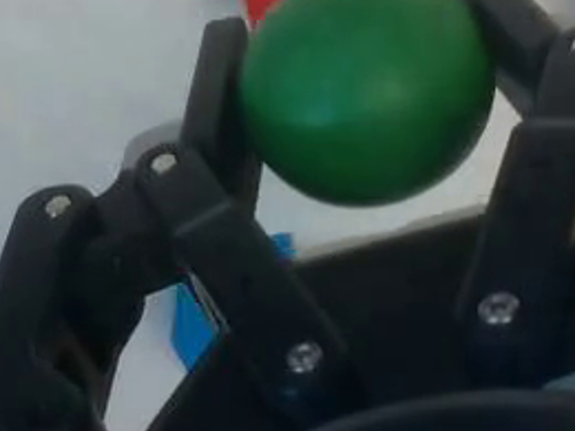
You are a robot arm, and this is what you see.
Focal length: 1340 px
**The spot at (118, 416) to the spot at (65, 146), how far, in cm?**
16.0 cm.

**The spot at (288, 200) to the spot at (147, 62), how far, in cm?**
8.5 cm.

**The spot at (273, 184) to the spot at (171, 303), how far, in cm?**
8.0 cm.

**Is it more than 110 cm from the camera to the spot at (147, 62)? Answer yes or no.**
No.

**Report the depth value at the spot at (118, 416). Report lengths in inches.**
25.1 in.

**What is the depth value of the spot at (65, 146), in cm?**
53.5 cm.

